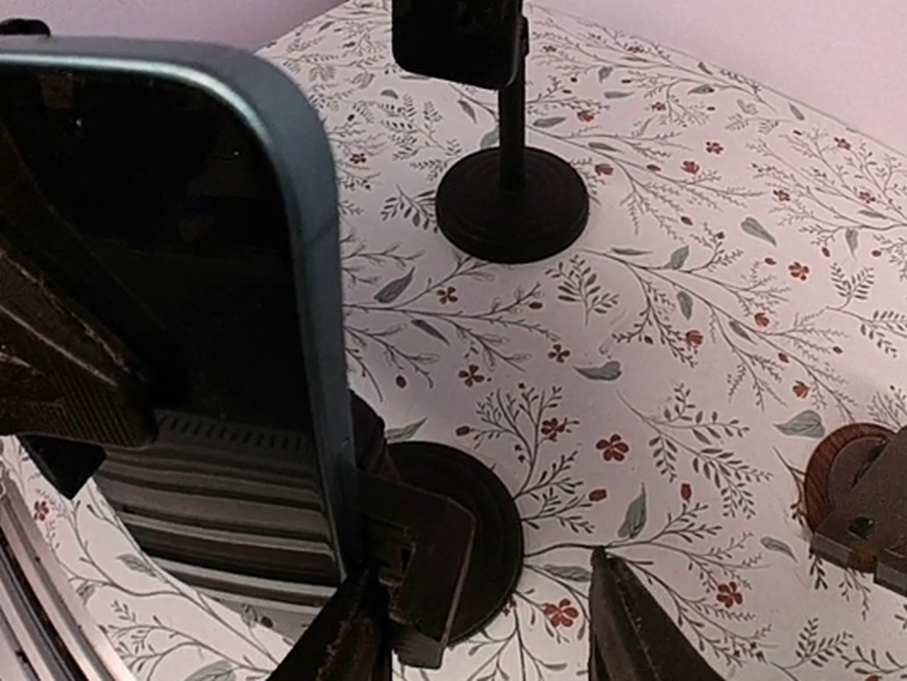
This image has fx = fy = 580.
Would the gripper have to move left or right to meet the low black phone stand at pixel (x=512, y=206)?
right
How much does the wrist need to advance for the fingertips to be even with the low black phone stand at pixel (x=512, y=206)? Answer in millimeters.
328 millimetres
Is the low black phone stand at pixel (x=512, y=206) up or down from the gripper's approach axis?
down
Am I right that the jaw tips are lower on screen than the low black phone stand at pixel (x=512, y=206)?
yes
